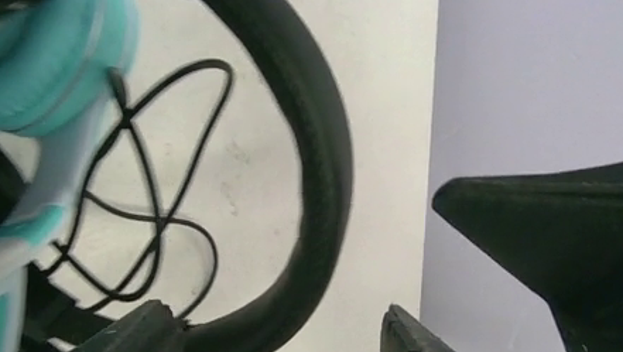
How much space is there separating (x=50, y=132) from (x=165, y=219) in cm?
14.1

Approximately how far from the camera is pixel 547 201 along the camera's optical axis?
0.217 metres

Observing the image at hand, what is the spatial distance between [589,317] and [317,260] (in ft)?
0.375

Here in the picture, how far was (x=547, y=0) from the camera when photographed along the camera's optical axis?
701mm

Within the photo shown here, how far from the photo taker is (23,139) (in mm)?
290

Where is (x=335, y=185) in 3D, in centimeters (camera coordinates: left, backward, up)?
(-0.7, -17.8, -0.3)

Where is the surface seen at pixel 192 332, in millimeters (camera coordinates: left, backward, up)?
(43, -215, -56)

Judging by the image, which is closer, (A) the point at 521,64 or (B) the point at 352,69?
(B) the point at 352,69

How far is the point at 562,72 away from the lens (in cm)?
70.1

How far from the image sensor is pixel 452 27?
0.759m

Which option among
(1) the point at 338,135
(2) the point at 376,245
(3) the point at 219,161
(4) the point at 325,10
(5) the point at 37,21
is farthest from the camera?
(2) the point at 376,245

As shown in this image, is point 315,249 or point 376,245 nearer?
point 315,249

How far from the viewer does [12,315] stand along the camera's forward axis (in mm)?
195

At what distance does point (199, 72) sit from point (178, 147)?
0.049 m

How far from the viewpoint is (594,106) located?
688 millimetres

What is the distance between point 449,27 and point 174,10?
47.1cm

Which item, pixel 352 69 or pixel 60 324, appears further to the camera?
pixel 352 69

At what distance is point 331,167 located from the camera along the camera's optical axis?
0.574 feet

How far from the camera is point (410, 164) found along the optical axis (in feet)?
2.245

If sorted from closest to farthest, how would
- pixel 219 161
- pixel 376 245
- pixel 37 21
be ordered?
pixel 37 21 → pixel 219 161 → pixel 376 245

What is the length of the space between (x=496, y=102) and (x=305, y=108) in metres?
0.619

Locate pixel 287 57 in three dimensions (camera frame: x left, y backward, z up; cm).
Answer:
(0.6, -16.5, 3.1)

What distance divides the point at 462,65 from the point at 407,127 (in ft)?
0.477
